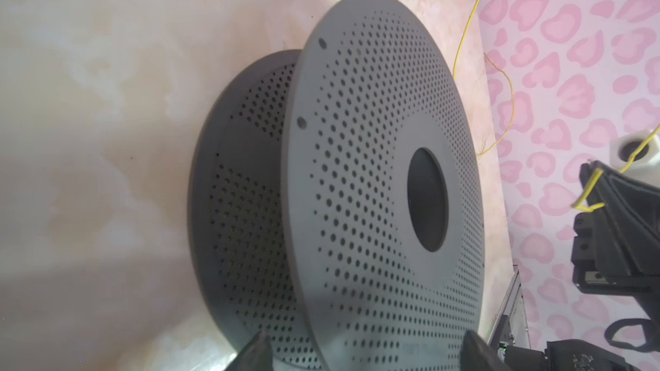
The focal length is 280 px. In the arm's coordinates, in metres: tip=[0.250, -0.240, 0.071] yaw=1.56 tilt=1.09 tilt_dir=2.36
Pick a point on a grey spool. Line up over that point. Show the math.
Grey spool: at (384, 222)
Spot straight below the gripper: (361, 348)
Offset right in the image ≈ 0.011 m
Offset up in the image ≈ 0.041 m
Image right, in the arm's axes = (cos(yaw), sin(yaw)) = (cos(1.56), sin(1.56)) = (0.011, 1.000)
Image up, in the arm's axes = (-sin(yaw), cos(yaw)) = (-1.000, 0.011)
Move = offset right · image right + offset up · image up = 0.011 · (0.011, 1.000) + 0.041 · (-1.000, 0.011) = (-0.041, 0.011) m
Goal = tip + move = (0.250, -0.240) + (-0.041, 0.011) = (0.209, -0.229) m
Length of the move = √((-0.041)² + 0.011²) = 0.042 m
Lined up before the move (within 0.02 m)? 0.042 ≥ 0.02, so no
